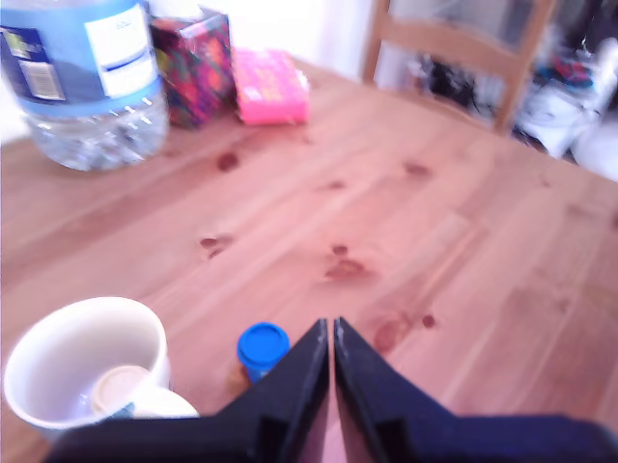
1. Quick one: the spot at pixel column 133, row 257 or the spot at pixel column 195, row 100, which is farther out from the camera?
the spot at pixel column 195, row 100
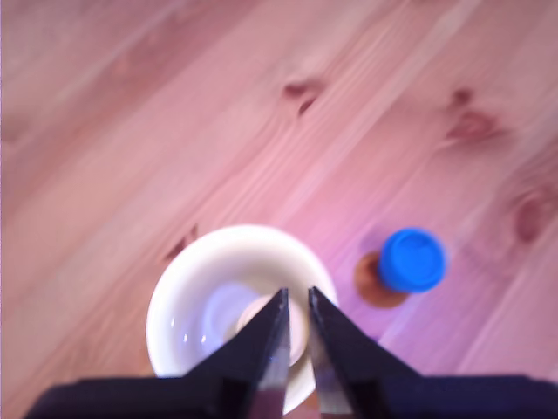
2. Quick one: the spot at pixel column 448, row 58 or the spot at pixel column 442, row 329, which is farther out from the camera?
the spot at pixel column 448, row 58
